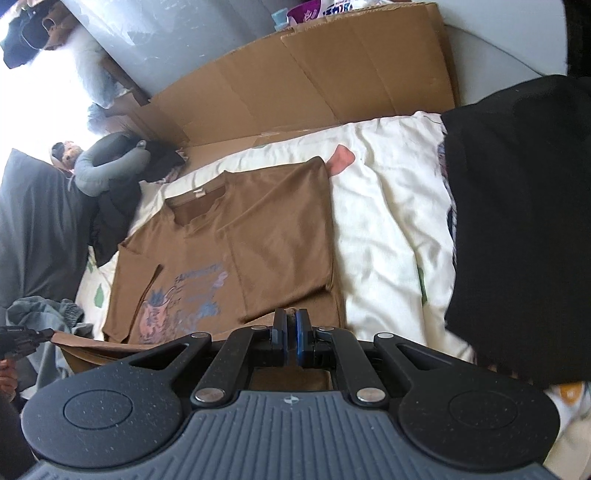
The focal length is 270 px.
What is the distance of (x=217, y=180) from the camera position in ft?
1.73

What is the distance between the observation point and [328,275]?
11.92 inches

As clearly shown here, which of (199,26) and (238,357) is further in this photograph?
(199,26)

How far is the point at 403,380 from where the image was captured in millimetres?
61

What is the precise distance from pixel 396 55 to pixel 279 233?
0.31 metres

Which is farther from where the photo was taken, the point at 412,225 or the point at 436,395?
the point at 412,225

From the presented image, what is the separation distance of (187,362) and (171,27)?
2.203ft

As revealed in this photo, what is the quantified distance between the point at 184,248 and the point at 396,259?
1.205ft

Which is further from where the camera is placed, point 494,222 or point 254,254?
point 254,254

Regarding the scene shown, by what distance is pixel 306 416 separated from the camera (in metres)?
0.05

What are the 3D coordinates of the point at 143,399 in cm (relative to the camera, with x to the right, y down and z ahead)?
(-3.4, 3.4, 4.8)

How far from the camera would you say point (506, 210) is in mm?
170

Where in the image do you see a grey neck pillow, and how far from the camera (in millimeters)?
(107, 166), 639 millimeters

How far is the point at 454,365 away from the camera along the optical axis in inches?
2.41

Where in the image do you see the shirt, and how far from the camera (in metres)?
(258,239), 0.391 metres

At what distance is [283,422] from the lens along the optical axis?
0.156 ft

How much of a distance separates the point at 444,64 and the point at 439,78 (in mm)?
28

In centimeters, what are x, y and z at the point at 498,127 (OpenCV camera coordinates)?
(19.7, -11.5, 18.8)

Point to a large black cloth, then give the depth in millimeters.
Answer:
(517,228), 164 millimeters

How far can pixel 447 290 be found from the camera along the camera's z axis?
246mm
